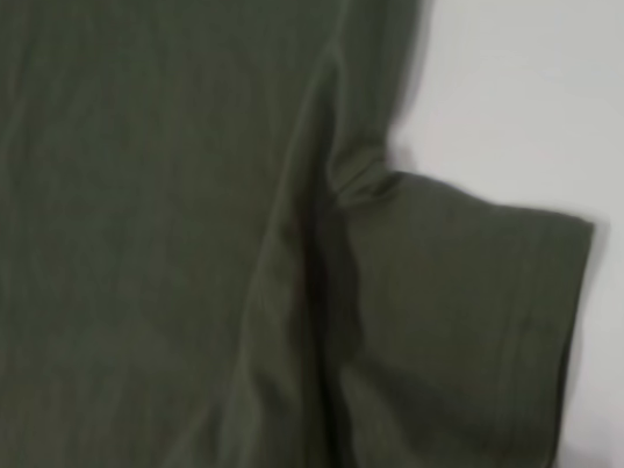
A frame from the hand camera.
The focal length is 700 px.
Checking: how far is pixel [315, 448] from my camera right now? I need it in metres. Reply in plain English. The depth of pixel [315, 448] is 0.249 metres.
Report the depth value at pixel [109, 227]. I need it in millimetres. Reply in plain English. The camera is separated from pixel [109, 227] by 341 millimetres.
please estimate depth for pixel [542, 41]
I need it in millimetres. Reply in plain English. Measured from the camera, pixel [542, 41] is 267 millimetres away.
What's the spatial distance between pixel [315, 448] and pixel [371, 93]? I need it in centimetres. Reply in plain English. The Euclidean distance from pixel [315, 448] to pixel [371, 93] measures 14.3 centimetres.
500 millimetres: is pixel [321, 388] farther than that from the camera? no
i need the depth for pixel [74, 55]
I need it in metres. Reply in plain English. From the viewpoint of this photo, pixel [74, 55] is 0.401 metres away.
